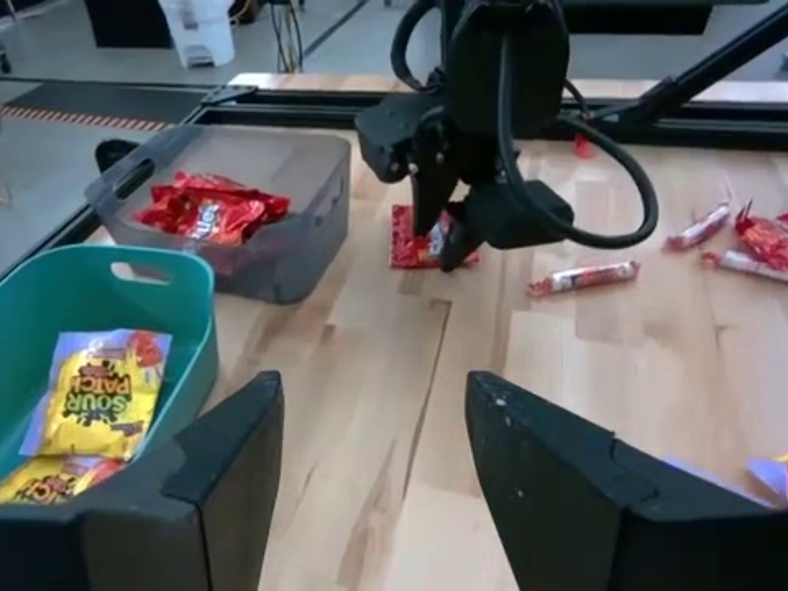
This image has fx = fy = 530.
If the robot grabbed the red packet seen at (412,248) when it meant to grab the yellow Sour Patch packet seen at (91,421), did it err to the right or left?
Right
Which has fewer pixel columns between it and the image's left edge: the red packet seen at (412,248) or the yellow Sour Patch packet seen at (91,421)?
The yellow Sour Patch packet
